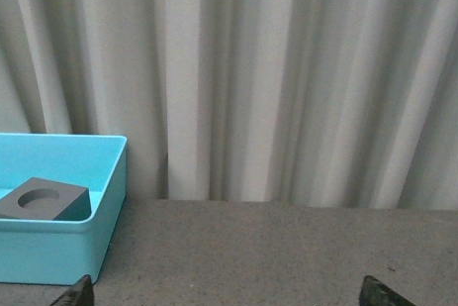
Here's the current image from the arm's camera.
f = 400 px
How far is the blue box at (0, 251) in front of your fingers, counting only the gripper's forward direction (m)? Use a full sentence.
Only counting the approach direction, the blue box at (0, 251) is forward of the fingertip plane by 0.275 m.
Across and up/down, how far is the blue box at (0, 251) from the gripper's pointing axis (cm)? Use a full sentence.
The sideways and vertical offset from the gripper's axis to the blue box at (0, 251) is 21.9 cm left and 20.4 cm down.
